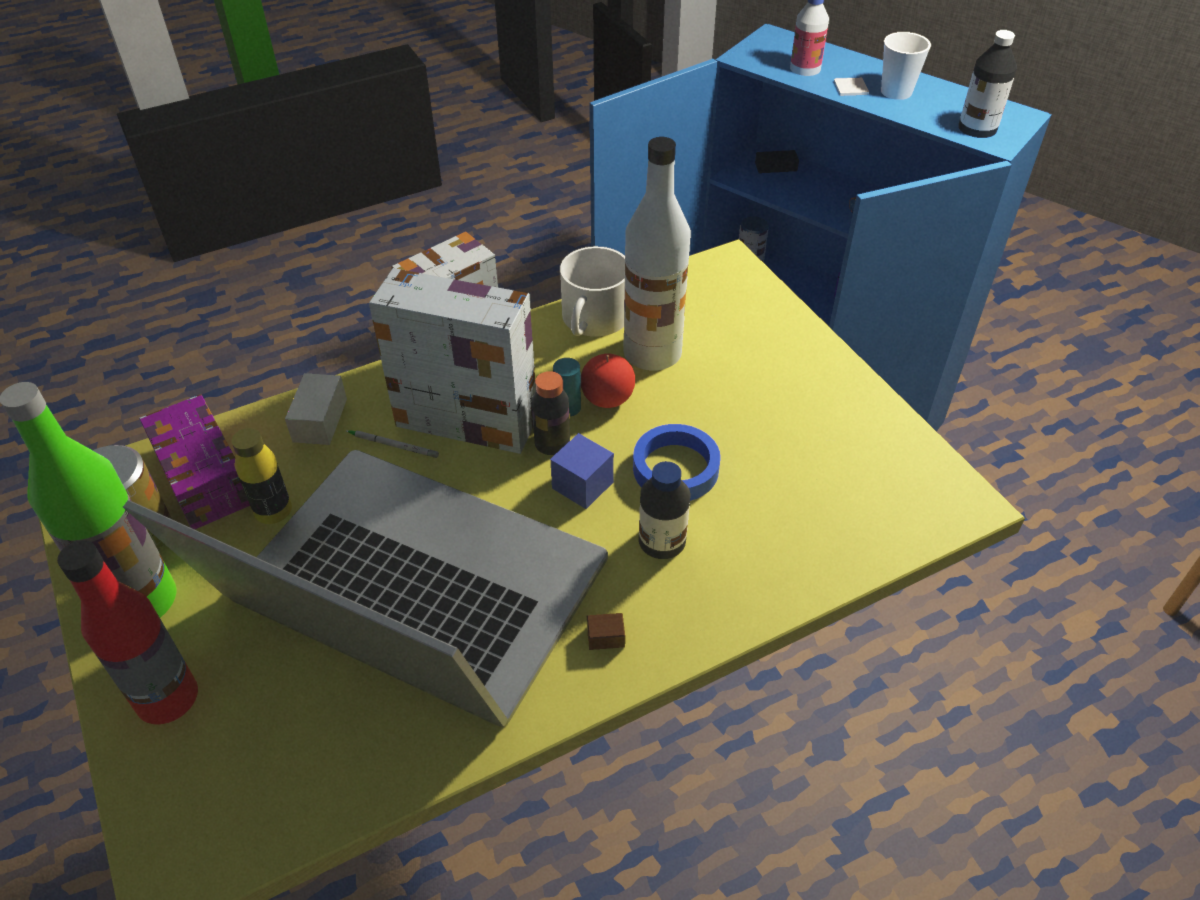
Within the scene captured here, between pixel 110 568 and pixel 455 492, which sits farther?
pixel 455 492

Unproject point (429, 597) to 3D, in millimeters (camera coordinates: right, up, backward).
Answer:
(-177, -153, -1070)

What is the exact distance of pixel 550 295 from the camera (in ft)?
9.402

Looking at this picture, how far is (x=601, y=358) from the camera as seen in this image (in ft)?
4.081

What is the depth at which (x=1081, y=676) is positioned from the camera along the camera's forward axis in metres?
2.059

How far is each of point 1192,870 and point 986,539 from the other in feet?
3.600

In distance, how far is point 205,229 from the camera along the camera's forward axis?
9.668ft

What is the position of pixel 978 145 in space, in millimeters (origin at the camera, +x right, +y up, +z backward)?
(680, 547, -1855)

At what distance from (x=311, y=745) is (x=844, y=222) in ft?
5.270

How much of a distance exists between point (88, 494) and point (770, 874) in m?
1.351

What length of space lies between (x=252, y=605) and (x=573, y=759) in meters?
1.039

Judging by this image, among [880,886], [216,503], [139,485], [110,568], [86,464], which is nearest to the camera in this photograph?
[86,464]

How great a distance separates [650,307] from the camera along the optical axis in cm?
124.2

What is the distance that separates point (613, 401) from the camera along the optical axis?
1.241 meters

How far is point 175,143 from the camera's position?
2743mm

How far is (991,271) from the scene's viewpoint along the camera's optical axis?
214.6cm

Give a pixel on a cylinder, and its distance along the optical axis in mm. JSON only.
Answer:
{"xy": [570, 382], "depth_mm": 1221}

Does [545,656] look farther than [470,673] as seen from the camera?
Yes
